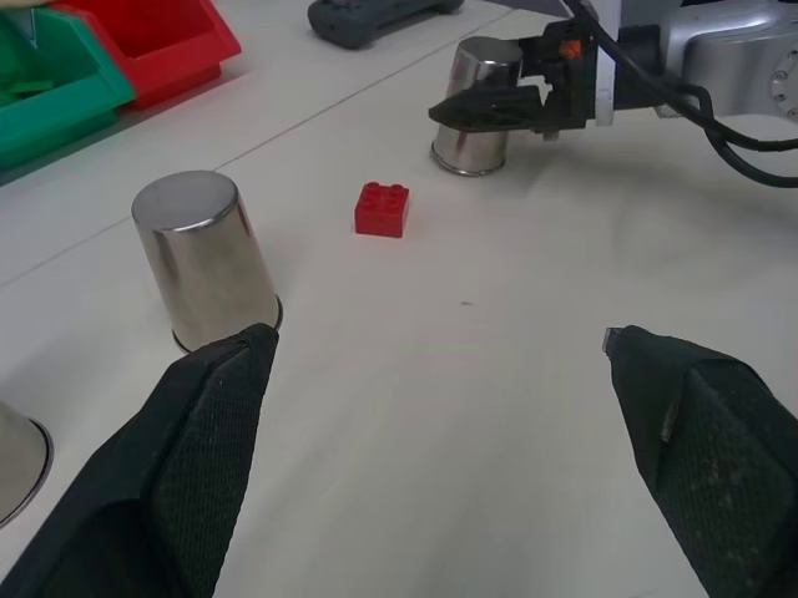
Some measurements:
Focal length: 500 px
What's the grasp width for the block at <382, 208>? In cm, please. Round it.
3

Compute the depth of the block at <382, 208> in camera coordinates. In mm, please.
312

